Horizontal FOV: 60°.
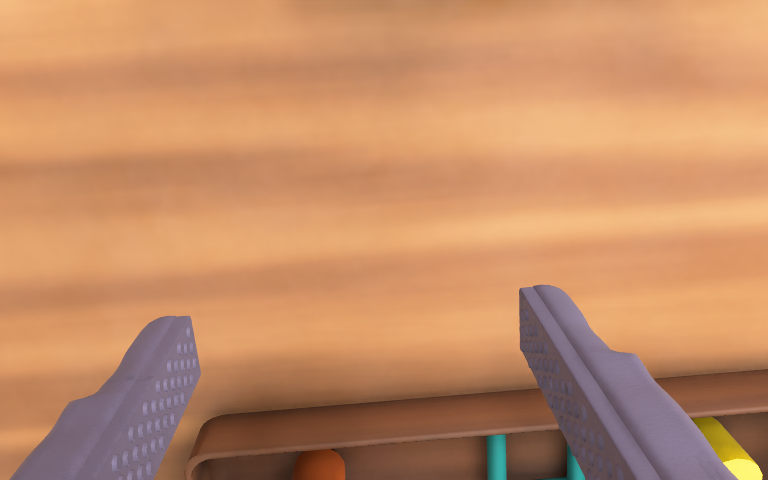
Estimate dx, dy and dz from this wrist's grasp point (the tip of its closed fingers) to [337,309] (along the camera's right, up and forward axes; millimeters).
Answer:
(-12, -5, 98)

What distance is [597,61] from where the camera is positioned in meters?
0.238

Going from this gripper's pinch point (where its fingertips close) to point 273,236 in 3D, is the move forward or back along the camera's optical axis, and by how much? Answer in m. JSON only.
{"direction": "forward", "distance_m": 0.087}

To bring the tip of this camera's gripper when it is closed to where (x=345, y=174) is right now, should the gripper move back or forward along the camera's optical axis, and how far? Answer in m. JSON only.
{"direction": "forward", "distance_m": 0.081}

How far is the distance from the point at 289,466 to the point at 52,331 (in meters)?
0.111

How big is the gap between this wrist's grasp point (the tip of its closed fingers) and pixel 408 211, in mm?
94

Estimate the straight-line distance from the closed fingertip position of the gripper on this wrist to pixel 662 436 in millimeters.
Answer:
82

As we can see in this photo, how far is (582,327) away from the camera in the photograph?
14.1 cm

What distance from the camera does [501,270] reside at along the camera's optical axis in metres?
0.262

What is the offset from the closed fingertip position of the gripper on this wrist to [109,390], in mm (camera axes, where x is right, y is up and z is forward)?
(-47, -6, -38)

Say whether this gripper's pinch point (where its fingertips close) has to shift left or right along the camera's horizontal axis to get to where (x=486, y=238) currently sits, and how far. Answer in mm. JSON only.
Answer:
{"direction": "right", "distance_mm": 46}

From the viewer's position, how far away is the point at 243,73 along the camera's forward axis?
0.235m

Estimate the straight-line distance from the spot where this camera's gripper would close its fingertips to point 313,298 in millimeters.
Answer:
98

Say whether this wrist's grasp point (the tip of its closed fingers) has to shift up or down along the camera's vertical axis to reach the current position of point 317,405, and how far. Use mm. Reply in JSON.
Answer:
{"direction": "down", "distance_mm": 46}

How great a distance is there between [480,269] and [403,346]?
45mm

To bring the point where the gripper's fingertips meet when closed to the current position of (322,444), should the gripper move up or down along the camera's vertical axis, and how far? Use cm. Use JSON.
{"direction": "down", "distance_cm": 5.4}

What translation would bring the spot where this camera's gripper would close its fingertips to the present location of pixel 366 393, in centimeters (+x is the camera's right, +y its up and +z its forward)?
(-0.1, -4.1, 11.0)

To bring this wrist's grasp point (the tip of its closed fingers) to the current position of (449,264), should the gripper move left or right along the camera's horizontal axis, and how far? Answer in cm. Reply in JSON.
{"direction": "right", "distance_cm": 3.2}

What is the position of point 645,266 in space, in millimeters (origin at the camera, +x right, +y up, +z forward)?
(104, -11, 263)

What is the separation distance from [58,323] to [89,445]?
17.0 centimetres
